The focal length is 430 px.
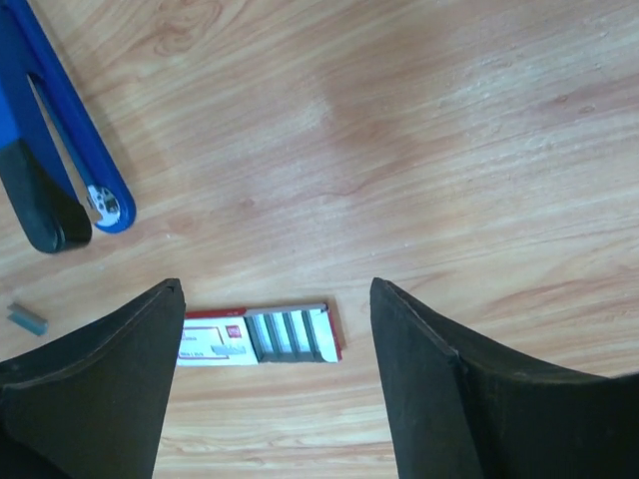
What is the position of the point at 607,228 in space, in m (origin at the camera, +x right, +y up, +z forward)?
(0.136, 0.005, 0.217)

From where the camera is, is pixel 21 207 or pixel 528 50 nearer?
pixel 528 50

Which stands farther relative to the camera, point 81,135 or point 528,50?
point 81,135

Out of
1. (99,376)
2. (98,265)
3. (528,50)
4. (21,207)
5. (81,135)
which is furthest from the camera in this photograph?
(98,265)

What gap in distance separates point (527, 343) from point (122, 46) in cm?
28.2

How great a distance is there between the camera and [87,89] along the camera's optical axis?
24.5cm

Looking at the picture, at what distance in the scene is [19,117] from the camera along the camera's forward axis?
0.211m

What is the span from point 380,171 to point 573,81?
9.1 cm

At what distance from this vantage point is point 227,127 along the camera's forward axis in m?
0.236

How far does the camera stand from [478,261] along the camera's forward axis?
0.238 meters

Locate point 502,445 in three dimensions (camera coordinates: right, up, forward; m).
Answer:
(0.026, -0.029, 0.063)

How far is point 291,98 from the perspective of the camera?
0.223 m

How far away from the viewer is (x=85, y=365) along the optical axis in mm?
73

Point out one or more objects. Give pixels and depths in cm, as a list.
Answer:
- red-and-white staple box (257, 335): 28.1 cm

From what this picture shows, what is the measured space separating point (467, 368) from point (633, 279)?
19.7 centimetres

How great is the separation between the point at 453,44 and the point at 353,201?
0.290 feet

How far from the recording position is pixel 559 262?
0.751ft

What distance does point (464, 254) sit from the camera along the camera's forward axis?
0.238 m
